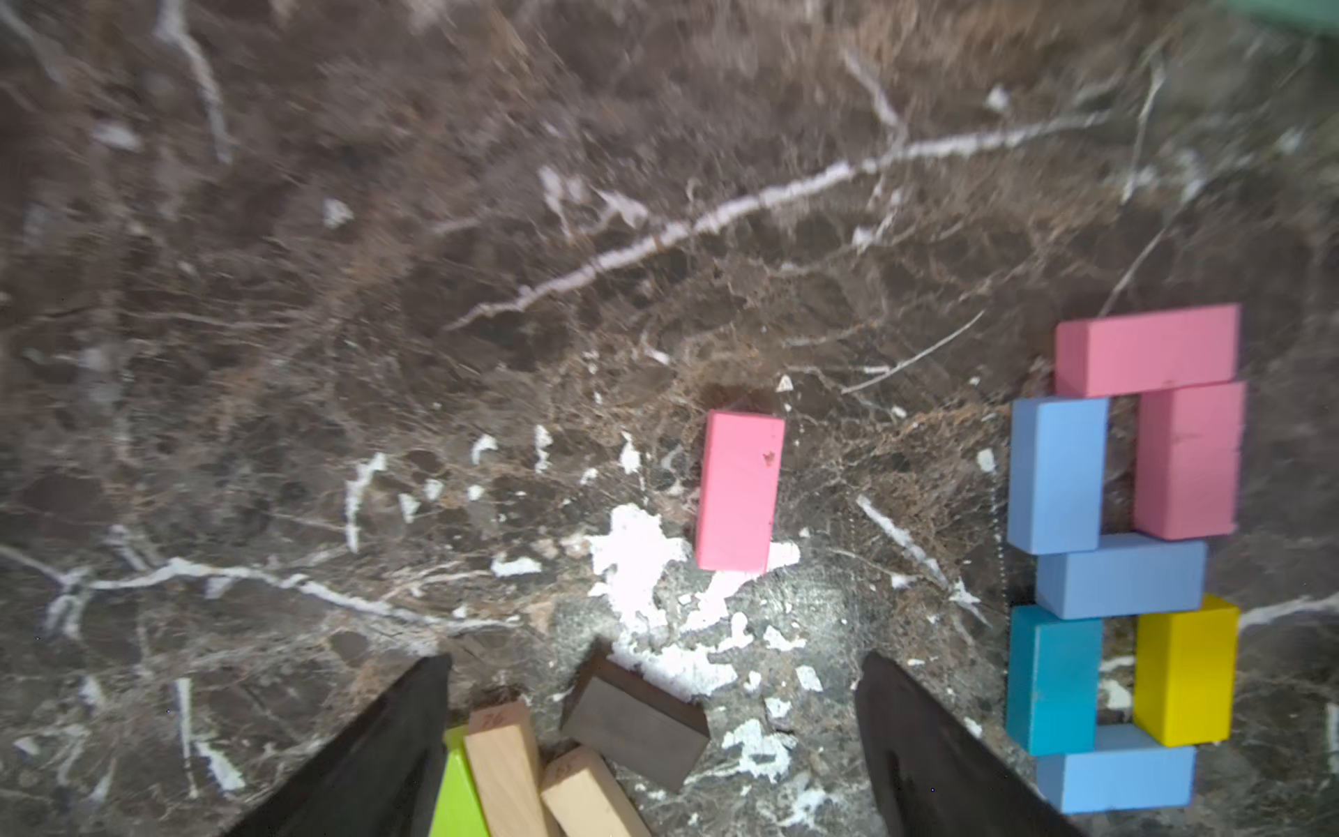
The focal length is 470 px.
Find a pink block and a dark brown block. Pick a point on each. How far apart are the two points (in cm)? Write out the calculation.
Pink block: pixel (741, 463), depth: about 18.6 cm
Dark brown block: pixel (648, 730), depth: about 20.0 cm
Difference in the image plane: about 11.4 cm
Depth difference = 20.0 - 18.6 = 1.4 cm
Straight-line distance = sqrt(difference in the image plane^2 + depth difference^2) = sqrt(11.4^2 + 1.4^2) = 11.5 cm
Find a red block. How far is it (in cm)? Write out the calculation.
Pixel: (1188, 446)
Edges: (1183, 538), (1193, 387)
Span in pixels = sqrt((1193 - 1183)^2 + (538 - 387)^2) = 151 px
Real span: about 6.0 cm
Distance = focal length * real span / span in pixels = 470 * 6.0 / 151 = 18.7 cm
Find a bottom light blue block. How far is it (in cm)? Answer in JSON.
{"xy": [1132, 774], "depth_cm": 21.1}
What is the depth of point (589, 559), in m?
0.205
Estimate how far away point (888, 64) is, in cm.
18.3
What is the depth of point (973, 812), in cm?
6.6
